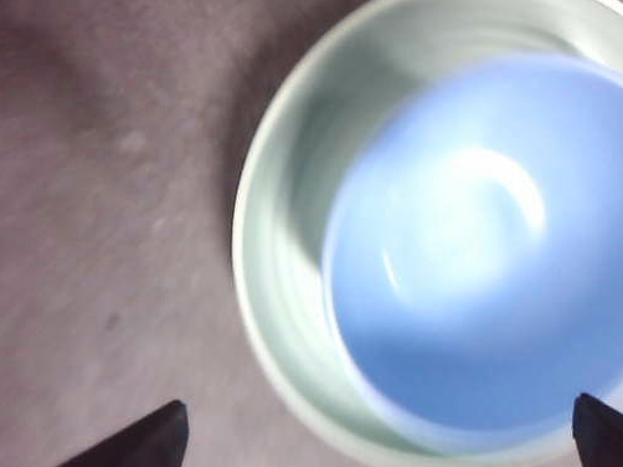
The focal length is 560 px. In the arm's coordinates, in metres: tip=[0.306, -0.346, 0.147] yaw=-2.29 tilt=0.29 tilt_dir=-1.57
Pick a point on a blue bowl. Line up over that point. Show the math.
Blue bowl: at (509, 240)
Where the gripper would land: (341, 331)
Gap right in the picture ≈ 0.078 m
Gap up in the picture ≈ 0.025 m
Picture right, in the arm's axes = (cos(yaw), sin(yaw)) = (cos(-2.29), sin(-2.29)) = (-0.659, -0.752)
Picture up, in the arm's axes = (-sin(yaw), cos(yaw)) = (0.752, -0.659)
Move = gap right · picture right + gap up · picture up = 0.078 · (-0.659, -0.752) + 0.025 · (0.752, -0.659) = (-0.033, -0.075) m
Goal = tip + move = (0.306, -0.346) + (-0.033, -0.075) = (0.273, -0.421) m
Length of the move = √((-0.033)² + (-0.075)²) = 0.082 m
Lined up already (within 0.02 m)? 0.082 ≥ 0.02, so no
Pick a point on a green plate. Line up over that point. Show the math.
Green plate: at (288, 252)
Where the gripper would land: (341, 331)
Gap right in the picture ≈ -0.015 m
Gap up in the picture ≈ 0.023 m
Picture right, in the arm's axes = (cos(yaw), sin(yaw)) = (cos(-2.29), sin(-2.29)) = (-0.659, -0.752)
Picture up, in the arm's axes = (-sin(yaw), cos(yaw)) = (0.752, -0.659)
Move = gap right · picture right + gap up · picture up = -0.015 · (-0.659, -0.752) + 0.023 · (0.752, -0.659) = (0.027, -0.004) m
Goal = tip + move = (0.306, -0.346) + (0.027, -0.004) = (0.333, -0.350) m
Length of the move = √(0.027² + (-0.004)²) = 0.027 m
Lined up already (within 0.02 m)? 0.027 ≥ 0.02, so no
